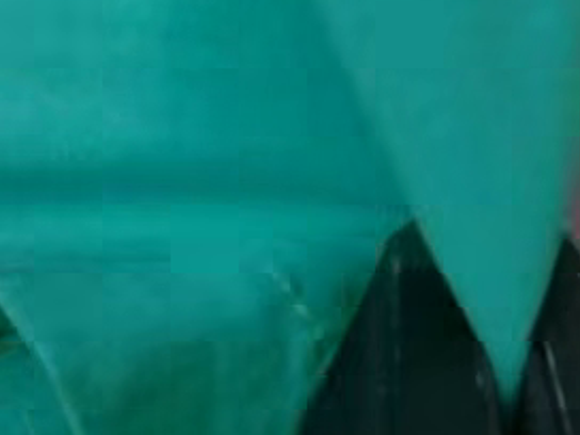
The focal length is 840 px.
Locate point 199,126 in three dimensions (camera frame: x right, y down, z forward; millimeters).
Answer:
(-10, -11, 99)

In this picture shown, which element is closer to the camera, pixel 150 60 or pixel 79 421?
pixel 79 421

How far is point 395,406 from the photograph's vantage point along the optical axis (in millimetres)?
63

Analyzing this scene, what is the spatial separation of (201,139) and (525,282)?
0.045 metres

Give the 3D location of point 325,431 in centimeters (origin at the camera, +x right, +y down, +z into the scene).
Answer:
(0.3, 1.6, 6.4)

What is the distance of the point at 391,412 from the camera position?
2.49 inches

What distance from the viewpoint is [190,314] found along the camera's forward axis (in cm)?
7.7

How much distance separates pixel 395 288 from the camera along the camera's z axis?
0.069 m

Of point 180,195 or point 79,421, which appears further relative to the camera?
point 180,195

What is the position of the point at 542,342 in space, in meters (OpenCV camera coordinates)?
(0.020, 0.010, 0.066)

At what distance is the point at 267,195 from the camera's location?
97 millimetres

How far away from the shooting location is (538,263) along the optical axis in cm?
7.0

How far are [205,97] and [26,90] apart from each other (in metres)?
0.026

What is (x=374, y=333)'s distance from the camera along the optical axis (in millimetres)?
68

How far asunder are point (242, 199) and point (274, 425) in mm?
30

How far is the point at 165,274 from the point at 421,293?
26mm

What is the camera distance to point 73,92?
0.352 ft

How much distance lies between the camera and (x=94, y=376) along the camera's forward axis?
0.069 meters

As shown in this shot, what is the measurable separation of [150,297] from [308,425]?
2.1 centimetres
